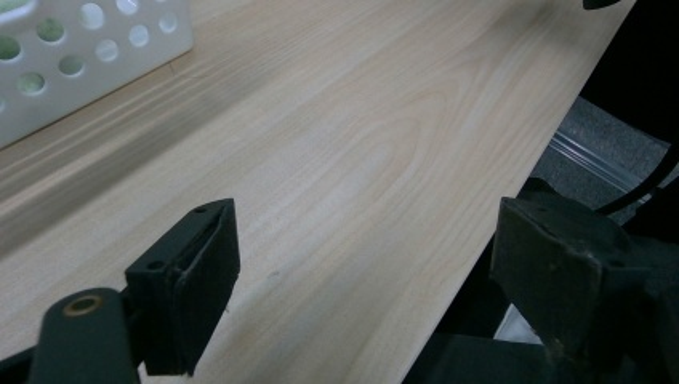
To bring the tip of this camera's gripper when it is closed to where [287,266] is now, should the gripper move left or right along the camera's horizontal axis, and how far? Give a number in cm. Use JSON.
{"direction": "left", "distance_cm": 2.9}

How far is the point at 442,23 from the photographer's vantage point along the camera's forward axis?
237 mm

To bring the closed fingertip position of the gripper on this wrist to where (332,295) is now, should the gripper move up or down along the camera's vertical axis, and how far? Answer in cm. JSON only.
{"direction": "down", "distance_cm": 3.1}

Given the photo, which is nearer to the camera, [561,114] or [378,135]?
[378,135]

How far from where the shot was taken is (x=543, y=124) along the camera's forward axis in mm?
201

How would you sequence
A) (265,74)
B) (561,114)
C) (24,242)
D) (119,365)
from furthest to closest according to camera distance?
(561,114) → (265,74) → (24,242) → (119,365)

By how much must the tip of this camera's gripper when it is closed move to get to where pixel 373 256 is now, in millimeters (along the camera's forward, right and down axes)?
(27, 4, 19)

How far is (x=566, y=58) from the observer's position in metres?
0.240

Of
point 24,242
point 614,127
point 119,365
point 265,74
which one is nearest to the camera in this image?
point 119,365

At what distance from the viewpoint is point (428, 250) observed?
14.7 centimetres

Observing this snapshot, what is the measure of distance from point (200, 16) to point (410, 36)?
0.419 feet

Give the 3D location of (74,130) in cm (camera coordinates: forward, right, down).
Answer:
(14.7, -11.3, -2.6)

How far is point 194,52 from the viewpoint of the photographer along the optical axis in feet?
0.600

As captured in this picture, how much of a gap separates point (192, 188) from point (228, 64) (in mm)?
76

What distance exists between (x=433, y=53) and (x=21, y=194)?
21.7 cm

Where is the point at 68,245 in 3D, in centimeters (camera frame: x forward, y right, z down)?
(12.2, -9.7, 1.9)

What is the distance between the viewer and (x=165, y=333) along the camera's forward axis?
0.061 metres

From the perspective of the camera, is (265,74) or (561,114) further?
(561,114)

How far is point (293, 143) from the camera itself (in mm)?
163

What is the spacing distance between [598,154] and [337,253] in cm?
132.3

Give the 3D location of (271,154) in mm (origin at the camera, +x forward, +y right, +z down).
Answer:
(158, -31, -17)

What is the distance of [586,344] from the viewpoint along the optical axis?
0.059 metres

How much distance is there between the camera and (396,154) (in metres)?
0.170

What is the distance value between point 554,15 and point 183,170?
29.4 centimetres

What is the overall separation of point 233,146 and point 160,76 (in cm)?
5.6

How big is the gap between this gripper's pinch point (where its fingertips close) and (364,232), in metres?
0.033

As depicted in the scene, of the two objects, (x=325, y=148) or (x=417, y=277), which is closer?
(x=417, y=277)
